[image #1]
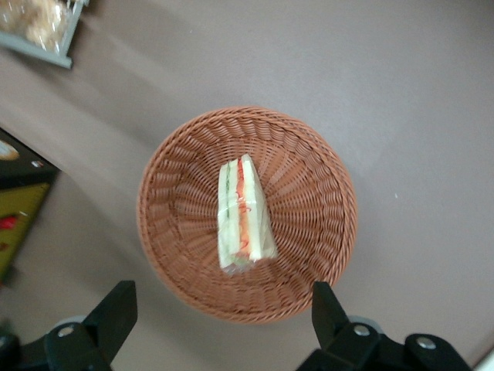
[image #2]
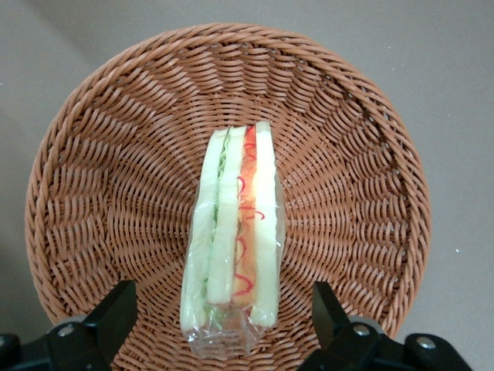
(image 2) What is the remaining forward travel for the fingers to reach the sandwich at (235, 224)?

13 millimeters

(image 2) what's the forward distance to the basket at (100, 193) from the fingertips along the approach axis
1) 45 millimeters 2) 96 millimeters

2

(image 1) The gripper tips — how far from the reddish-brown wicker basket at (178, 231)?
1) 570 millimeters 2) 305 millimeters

2

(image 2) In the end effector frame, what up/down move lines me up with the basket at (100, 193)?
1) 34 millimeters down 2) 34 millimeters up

2

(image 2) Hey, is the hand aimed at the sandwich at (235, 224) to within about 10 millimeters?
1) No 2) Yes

1

